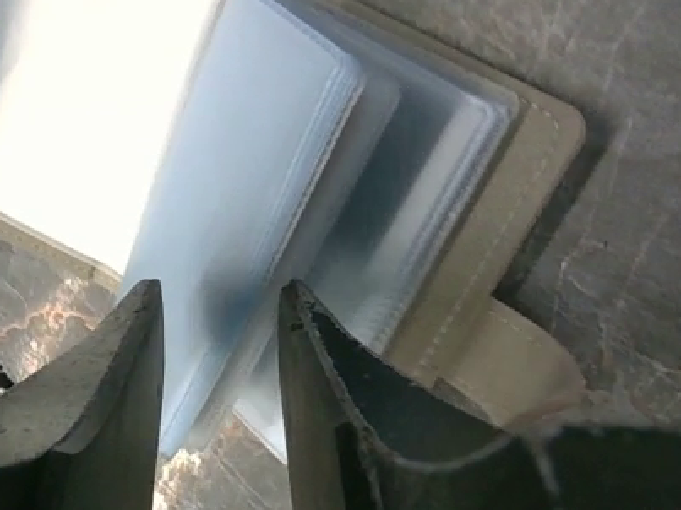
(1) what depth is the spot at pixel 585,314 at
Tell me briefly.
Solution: It's about 15.5 centimeters away.
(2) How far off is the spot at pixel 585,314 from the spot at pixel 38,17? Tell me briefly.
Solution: Somewhere around 14.3 centimeters.
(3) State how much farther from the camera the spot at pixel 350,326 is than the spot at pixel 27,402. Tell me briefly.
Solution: Estimated 8.3 centimeters.
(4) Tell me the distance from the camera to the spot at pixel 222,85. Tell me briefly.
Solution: It's 15.3 centimeters away.
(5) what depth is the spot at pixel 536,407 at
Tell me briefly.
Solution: Estimated at 16.3 centimeters.
